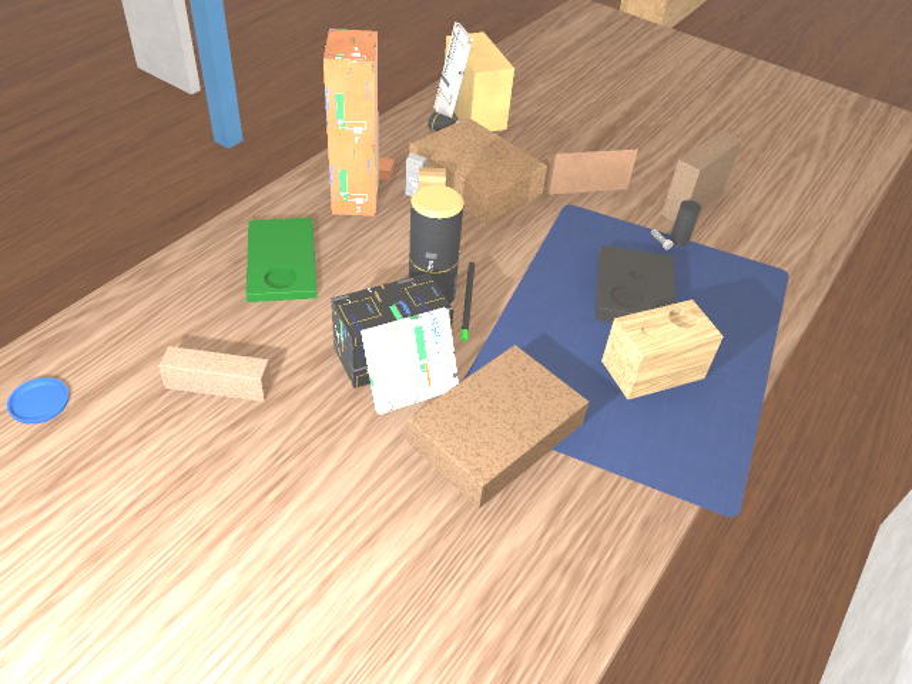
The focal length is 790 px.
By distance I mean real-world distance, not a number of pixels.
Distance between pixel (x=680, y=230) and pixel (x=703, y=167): 8 cm
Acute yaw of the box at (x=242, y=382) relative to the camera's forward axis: 87 degrees
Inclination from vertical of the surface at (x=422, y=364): 25 degrees
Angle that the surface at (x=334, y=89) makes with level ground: 90 degrees
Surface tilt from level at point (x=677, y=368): 90 degrees
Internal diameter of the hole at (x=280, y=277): 4 cm
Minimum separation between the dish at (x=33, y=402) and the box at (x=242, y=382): 9 cm
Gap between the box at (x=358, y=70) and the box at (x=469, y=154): 5 cm
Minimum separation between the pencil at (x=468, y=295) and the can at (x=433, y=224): 1 cm
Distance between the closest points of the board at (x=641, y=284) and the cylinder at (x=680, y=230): 5 cm
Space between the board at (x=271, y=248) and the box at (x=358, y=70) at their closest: 3 cm
